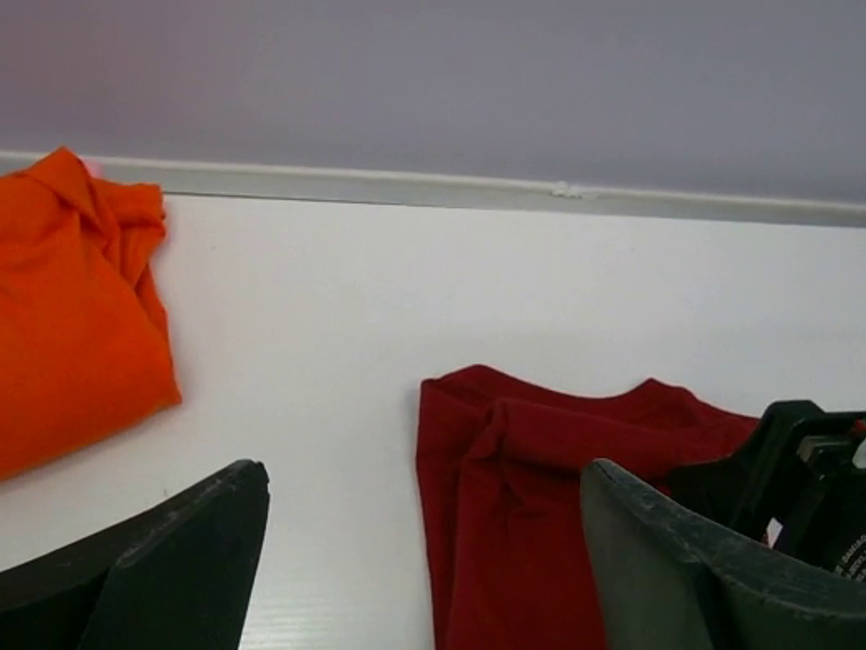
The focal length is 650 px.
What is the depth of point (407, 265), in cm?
51.9
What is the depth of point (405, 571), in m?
0.420
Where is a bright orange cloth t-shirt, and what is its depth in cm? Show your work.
Pixel: (43, 349)
Edges: (25, 170), (49, 459)
Apparent size = √((49 − 25)² + (459 − 170)²) = 290 px
Physical size ≈ 17.8 cm
Distance from the camera = focal length × physical size ÷ apparent size = 650 × 17.8 ÷ 290 = 39.9 cm
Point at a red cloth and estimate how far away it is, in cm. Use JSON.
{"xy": [506, 444], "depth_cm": 41.4}
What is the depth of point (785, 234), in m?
0.606
